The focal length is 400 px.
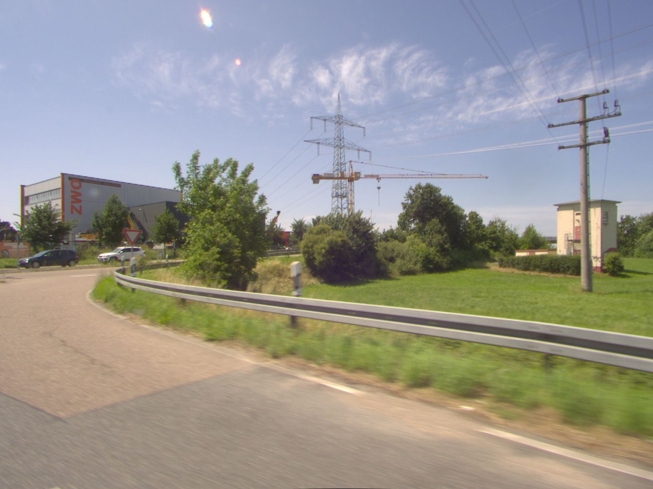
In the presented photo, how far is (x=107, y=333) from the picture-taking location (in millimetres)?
7862

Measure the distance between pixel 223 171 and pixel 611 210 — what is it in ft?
189

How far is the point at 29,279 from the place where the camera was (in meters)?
22.6

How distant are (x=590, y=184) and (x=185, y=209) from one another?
33.2 metres

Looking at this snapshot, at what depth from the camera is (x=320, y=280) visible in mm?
42454

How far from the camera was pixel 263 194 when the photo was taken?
26571 millimetres

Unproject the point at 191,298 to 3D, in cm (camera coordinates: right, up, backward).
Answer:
(-305, -117, -914)

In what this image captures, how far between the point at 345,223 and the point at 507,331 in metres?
36.3

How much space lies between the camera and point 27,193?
263ft

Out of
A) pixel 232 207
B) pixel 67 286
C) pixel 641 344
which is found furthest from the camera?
pixel 232 207

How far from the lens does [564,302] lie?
25046mm

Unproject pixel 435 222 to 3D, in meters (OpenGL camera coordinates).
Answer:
(18.66, 3.67, -67.96)

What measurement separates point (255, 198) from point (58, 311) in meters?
17.3

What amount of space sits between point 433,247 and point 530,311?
45365 millimetres

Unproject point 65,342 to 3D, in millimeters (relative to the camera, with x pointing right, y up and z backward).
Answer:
(-4500, -1640, -7059)

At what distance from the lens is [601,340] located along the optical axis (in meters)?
14.2

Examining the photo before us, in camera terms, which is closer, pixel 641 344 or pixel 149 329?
pixel 149 329

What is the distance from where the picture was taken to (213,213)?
84.0 ft

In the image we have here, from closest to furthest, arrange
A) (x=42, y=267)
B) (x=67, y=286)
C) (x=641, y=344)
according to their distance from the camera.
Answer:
(x=641, y=344), (x=67, y=286), (x=42, y=267)

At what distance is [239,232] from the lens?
27930mm

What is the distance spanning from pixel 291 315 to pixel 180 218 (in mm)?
69433

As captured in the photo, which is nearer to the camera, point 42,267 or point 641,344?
point 641,344
